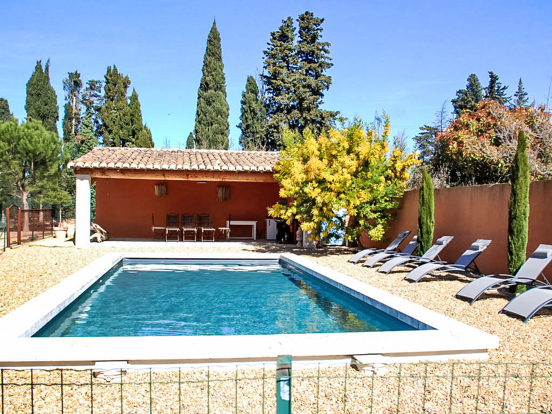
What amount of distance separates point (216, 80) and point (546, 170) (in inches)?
830

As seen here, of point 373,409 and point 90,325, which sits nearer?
point 373,409

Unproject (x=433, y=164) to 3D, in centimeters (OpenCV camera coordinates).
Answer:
(819, -223, 2303)

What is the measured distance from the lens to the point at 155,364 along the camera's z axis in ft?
14.4

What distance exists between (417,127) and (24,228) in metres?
26.8

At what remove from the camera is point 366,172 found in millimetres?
12688

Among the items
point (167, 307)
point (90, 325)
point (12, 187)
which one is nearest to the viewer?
point (90, 325)

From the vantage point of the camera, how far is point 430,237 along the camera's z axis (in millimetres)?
11273

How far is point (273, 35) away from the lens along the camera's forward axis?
1205 inches

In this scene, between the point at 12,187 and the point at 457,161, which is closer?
the point at 457,161

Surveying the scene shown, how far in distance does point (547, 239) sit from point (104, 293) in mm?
8705

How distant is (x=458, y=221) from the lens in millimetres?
11211

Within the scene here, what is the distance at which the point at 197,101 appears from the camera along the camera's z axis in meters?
30.0

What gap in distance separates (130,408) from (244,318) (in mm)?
3616

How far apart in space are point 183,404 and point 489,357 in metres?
3.26

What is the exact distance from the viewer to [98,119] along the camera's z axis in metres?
37.7

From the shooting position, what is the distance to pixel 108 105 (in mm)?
31500

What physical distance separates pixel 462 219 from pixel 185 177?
9.08 meters

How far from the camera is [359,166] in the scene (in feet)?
42.1

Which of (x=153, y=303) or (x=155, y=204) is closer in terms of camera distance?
(x=153, y=303)

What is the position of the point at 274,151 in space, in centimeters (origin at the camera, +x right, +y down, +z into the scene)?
(-8, -244, 1947)

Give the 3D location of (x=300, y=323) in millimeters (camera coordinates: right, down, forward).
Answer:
(379, 1793, 6816)

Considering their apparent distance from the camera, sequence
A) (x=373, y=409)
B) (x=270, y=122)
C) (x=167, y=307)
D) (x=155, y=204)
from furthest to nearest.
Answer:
1. (x=270, y=122)
2. (x=155, y=204)
3. (x=167, y=307)
4. (x=373, y=409)
